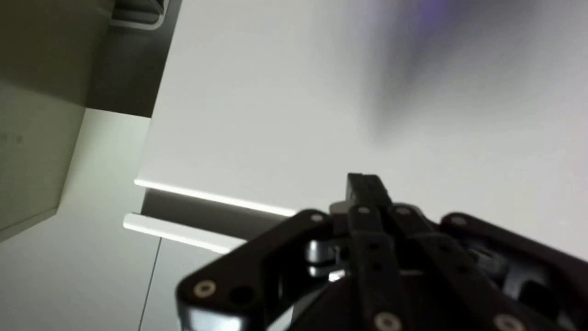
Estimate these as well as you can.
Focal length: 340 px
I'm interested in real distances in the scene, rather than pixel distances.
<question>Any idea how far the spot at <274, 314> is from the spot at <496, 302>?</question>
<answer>6.3 centimetres</answer>
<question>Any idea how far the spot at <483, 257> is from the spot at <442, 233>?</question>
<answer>1.4 centimetres</answer>
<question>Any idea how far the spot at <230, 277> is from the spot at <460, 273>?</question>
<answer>6.2 centimetres</answer>
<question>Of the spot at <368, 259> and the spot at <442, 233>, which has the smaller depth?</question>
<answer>The spot at <368, 259></answer>
